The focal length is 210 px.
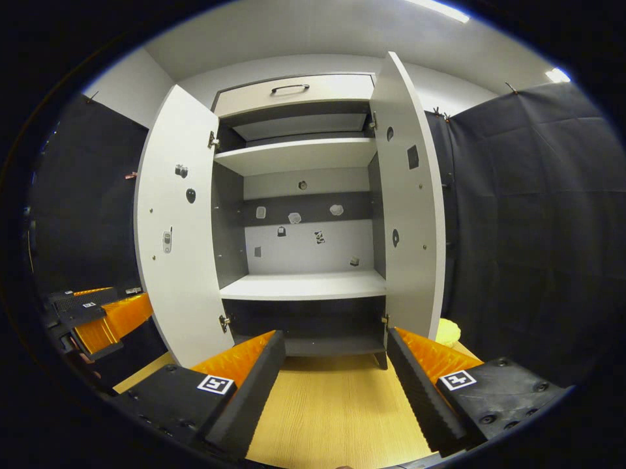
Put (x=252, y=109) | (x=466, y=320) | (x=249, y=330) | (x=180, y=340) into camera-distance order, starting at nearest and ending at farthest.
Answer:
(x=180, y=340) → (x=252, y=109) → (x=249, y=330) → (x=466, y=320)

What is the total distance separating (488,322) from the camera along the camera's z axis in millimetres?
727

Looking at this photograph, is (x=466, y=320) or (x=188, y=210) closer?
(x=188, y=210)

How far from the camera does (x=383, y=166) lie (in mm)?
455

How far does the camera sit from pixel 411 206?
12.35 inches

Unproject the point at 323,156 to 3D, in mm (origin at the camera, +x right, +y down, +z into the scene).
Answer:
(29, -276, 612)

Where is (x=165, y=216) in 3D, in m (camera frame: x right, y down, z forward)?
(-0.289, -0.041, 0.334)

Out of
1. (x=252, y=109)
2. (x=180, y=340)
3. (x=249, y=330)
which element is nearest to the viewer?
(x=180, y=340)

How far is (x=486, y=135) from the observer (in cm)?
71.0

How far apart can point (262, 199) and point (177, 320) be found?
57.2cm

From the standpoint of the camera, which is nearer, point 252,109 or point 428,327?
point 428,327

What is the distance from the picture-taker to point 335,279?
2.120ft

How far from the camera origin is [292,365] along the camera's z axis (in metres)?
0.582

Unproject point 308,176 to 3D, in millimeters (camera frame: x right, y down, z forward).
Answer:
(-21, -246, 759)

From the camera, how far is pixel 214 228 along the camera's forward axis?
54.7cm

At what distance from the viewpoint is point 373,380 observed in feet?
1.498

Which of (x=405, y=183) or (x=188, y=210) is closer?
(x=405, y=183)

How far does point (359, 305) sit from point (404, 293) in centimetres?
43.6

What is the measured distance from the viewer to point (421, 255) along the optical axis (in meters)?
0.282

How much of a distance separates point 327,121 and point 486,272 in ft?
3.604

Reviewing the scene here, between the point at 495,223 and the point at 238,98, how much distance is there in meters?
1.248

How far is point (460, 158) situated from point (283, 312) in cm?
131.8

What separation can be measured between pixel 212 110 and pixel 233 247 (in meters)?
0.531
